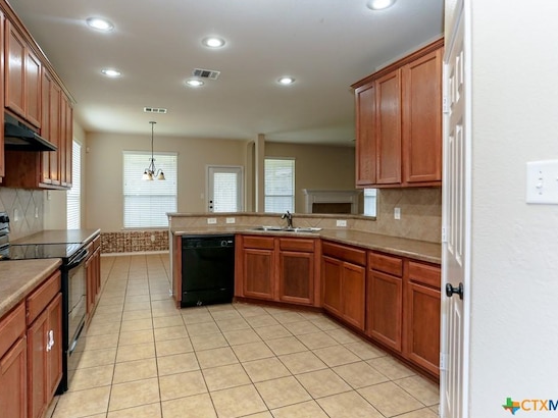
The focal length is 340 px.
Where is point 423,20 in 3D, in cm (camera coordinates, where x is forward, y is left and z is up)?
(269, -112, 147)

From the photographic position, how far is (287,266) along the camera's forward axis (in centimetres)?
372

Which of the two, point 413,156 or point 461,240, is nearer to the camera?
point 461,240

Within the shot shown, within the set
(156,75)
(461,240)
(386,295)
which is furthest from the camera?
(156,75)

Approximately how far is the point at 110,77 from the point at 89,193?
3.92 meters

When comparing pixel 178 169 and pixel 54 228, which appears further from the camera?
pixel 178 169

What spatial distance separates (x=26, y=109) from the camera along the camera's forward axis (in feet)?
7.46

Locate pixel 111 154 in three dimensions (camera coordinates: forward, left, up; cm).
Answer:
(710, 360, 117)

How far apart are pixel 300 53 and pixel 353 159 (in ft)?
20.0

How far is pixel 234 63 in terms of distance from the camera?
11.4ft

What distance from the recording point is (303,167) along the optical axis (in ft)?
28.4

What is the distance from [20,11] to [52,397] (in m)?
2.67

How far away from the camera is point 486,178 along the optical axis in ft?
3.57

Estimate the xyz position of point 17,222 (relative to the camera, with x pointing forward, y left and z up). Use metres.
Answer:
(3.02, 2.42, -0.13)

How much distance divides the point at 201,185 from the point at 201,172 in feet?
0.93

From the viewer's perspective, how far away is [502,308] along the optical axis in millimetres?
1049

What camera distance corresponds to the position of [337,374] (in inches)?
93.9

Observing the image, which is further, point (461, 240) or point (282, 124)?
point (282, 124)

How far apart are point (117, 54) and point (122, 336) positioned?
2656 millimetres

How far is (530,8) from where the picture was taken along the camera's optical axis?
1.00m

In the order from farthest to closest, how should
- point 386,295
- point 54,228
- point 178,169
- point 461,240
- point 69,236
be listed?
point 178,169
point 54,228
point 69,236
point 386,295
point 461,240

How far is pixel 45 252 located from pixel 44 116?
4.00 feet

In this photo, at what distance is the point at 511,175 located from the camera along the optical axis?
1030mm
